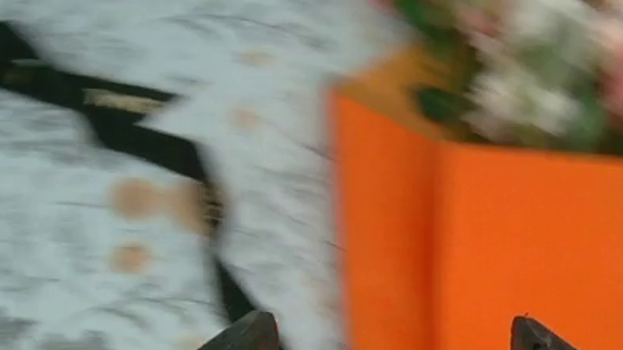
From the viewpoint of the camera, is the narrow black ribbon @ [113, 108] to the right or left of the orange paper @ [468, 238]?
Left.
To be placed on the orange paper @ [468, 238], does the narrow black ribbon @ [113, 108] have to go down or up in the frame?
Down.
